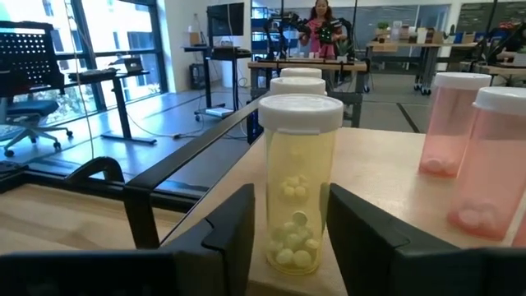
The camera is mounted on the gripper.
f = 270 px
**Question:** How far from the camera would you say the white cap @ (301, 115) is?
**Answer:** 7.7cm.

**Question:** What vertical offset, in the gripper frame, lies between the white cap @ (301, 115) and the gripper's approach axis?
**Answer:** Up by 3.7cm.

